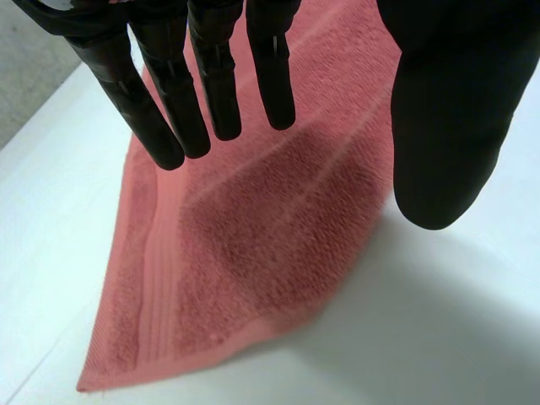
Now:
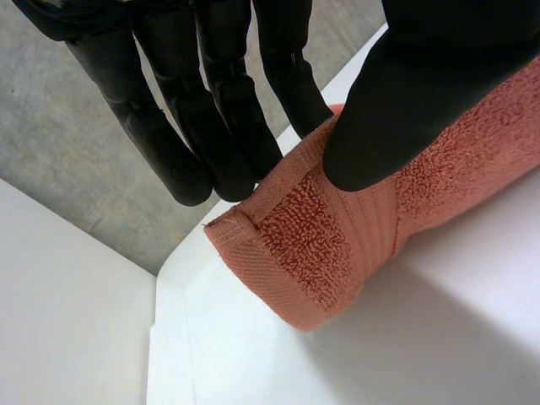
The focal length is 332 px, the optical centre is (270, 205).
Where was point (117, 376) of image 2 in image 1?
out of view
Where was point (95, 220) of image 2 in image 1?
out of view
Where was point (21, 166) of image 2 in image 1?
out of view
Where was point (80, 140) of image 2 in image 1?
out of view
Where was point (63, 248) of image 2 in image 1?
out of view
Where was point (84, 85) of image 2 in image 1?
out of view
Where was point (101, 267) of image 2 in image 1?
out of view
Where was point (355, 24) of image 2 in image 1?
out of view
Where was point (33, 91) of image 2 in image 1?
out of view
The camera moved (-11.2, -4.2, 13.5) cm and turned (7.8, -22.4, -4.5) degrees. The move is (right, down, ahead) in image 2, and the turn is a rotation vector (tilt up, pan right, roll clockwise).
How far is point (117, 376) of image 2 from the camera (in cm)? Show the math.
Same point in image 1: out of view, so can't triangulate
Depth ~ 38.7 cm
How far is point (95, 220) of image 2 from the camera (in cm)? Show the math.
Same point in image 1: out of view, so can't triangulate
Depth ~ 56.9 cm
